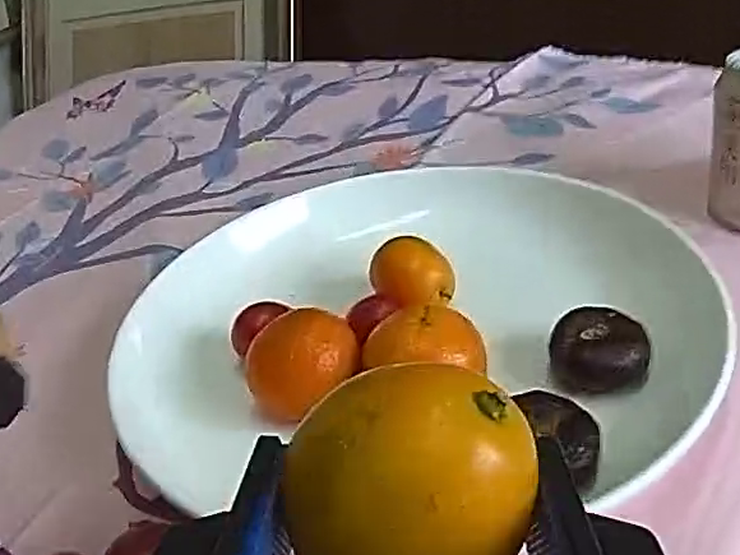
Q: Hey, can you tell me if the dark fruit at (600, 350) is narrower than 3 cm? Yes or no?
A: No
Q: Picture-wise, does getting the white plate at (536, 246) to the dark fruit at (600, 350) require moving it down or up?
A: down
Q: The white plate at (536, 246) won't move. To reach it, does the orange-yellow fruit at (408, 482) go up or down in the image?
A: up
Q: Going by the image alone, is the dark fruit at (600, 350) on the right or the left of the orange-yellow fruit at (408, 482)?
A: right
Q: Moving the orange-yellow fruit at (408, 482) horizontally to reach the white plate at (536, 246): right or left?
A: right
Q: If the orange-yellow fruit at (408, 482) stays put, does the dark fruit at (600, 350) need a nudge closer to the camera or farther from the camera to meet it?
A: closer
Q: Would carrying the white plate at (536, 246) to the orange-yellow fruit at (408, 482) move it farther from the camera or closer to the camera?
A: closer
